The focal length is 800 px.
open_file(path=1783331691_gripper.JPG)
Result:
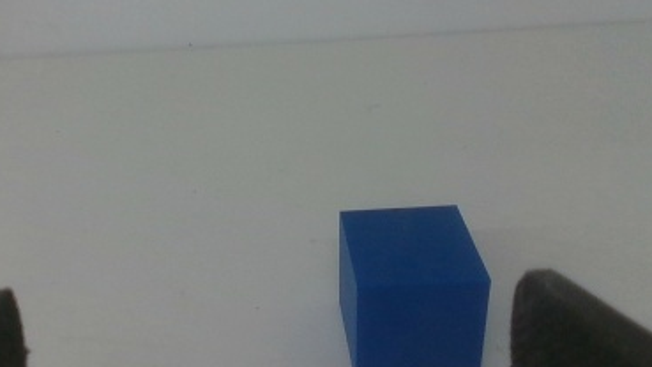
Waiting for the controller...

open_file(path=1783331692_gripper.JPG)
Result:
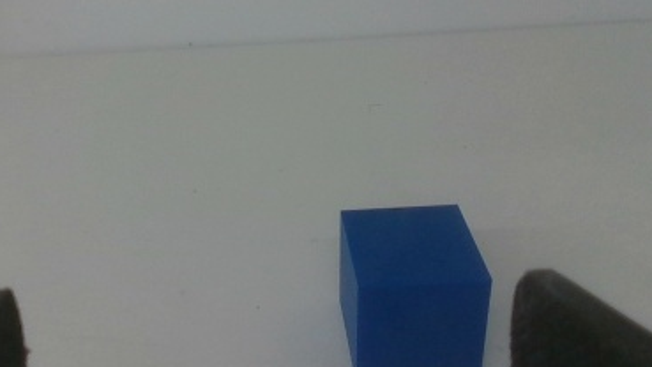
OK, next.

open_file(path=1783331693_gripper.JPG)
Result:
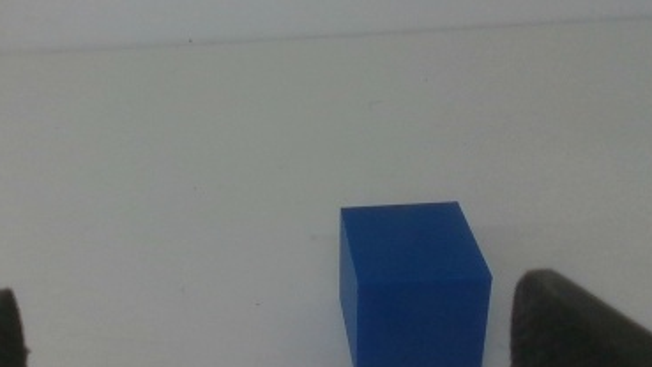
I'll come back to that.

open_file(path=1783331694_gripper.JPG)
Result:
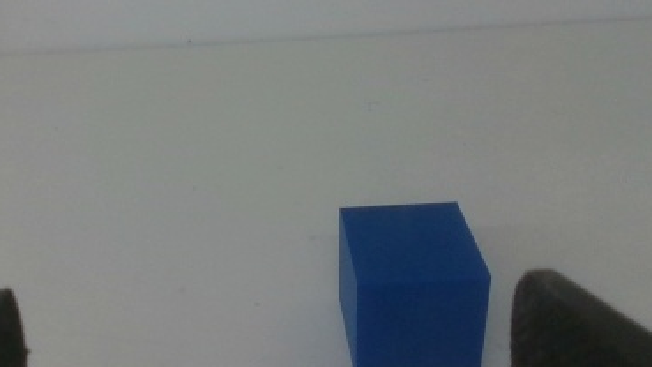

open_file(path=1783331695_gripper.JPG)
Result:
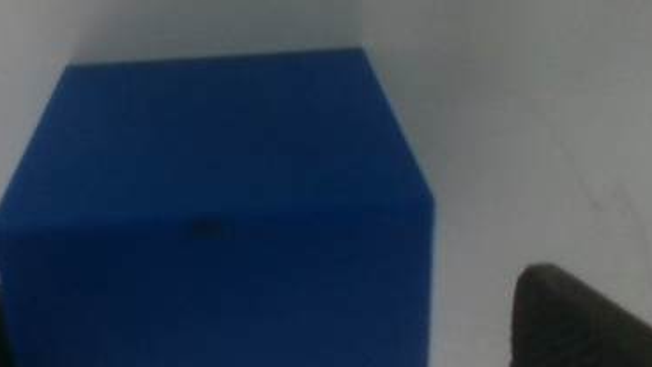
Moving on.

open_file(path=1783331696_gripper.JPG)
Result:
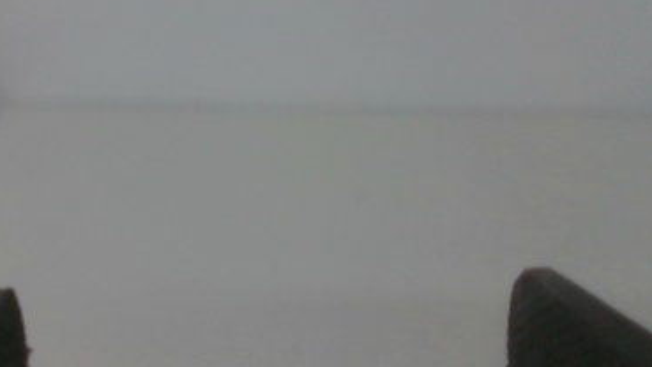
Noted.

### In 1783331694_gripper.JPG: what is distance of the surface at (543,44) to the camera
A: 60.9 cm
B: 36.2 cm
A

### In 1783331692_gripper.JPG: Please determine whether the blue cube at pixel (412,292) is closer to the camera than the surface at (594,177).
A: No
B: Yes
B

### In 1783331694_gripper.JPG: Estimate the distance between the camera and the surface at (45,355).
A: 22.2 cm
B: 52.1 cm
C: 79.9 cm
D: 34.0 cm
D

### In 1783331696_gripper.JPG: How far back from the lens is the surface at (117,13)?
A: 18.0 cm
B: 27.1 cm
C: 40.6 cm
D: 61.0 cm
D

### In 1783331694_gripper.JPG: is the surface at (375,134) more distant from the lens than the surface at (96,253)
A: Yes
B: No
A

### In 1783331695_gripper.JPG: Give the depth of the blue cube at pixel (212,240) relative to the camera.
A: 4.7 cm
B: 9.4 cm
B

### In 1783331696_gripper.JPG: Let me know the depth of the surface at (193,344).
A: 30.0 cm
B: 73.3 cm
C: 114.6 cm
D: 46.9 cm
D

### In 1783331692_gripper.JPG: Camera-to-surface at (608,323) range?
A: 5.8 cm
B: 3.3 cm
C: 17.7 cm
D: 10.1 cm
D

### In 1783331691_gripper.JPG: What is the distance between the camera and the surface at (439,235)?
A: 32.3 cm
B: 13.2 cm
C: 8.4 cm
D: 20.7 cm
A

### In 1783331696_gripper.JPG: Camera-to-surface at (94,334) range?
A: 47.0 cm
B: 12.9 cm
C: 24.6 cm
A

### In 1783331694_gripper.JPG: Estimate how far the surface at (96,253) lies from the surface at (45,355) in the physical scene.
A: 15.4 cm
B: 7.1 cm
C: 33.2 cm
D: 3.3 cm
B

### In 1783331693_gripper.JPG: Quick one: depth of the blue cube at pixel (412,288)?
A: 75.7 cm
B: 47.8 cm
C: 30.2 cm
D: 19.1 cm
C

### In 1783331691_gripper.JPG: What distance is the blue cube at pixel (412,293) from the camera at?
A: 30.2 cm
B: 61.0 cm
A

